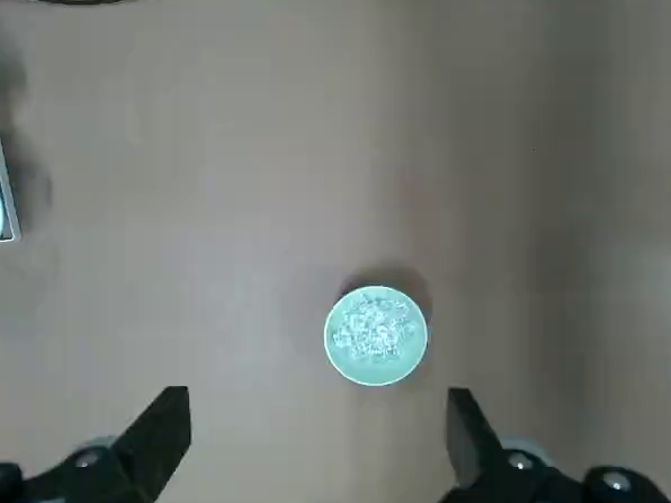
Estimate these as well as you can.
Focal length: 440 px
- How far does the camera sit from the pale green bowl @ column 375, row 334? Use cm.
- Estimated at 60.1cm.
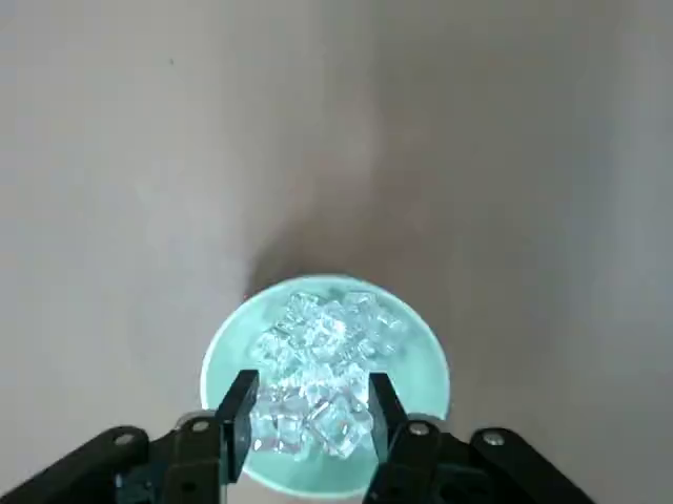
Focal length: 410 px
- How far does the camera sit from the small pale green bowl @ column 431, row 356? Use cm.
- Estimated at 23.1cm.
